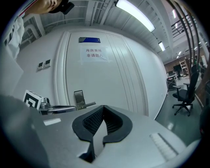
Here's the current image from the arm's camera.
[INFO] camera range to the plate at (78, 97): 14 in.
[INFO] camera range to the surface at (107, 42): 23 in.
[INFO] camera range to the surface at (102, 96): 17 in.
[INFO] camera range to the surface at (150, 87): 29 in.
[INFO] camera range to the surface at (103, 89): 18 in.
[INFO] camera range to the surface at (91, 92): 16 in.
